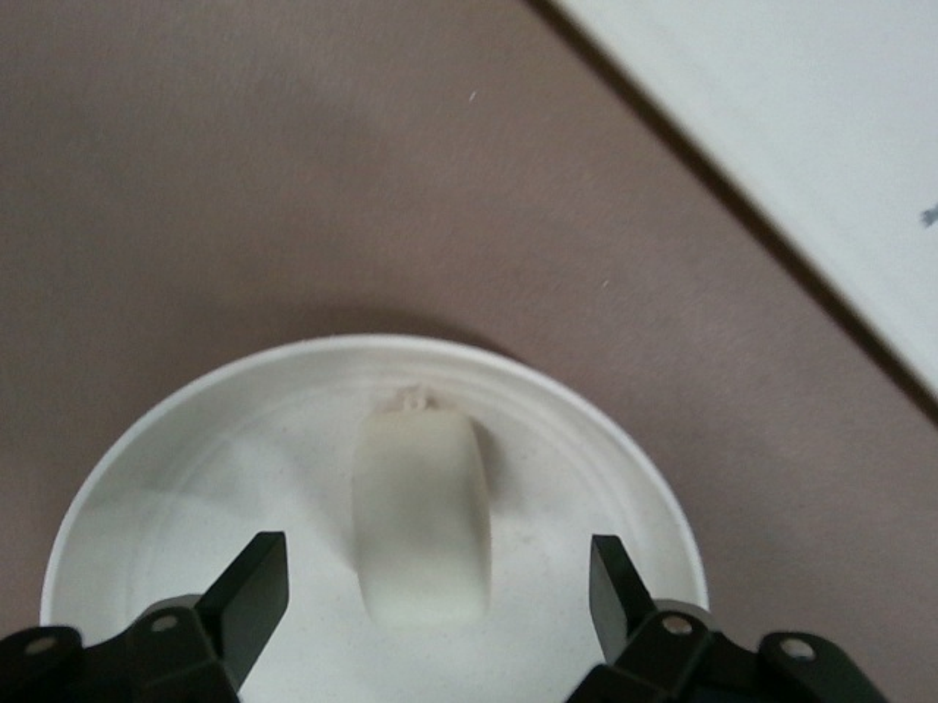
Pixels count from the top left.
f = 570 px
Question: What would you say the width of the small pale bun is?
Answer: 4.1 centimeters

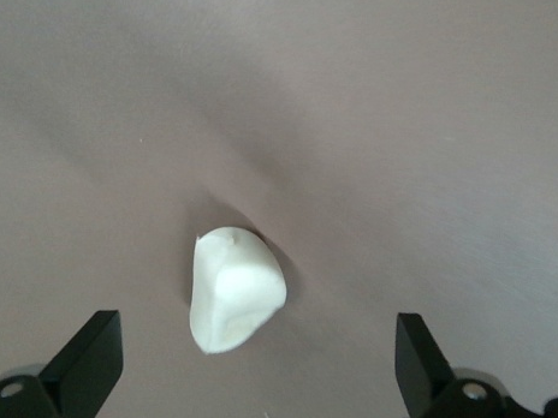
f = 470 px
Question: What would you say the width of the bun is?
Answer: 5.0 centimeters

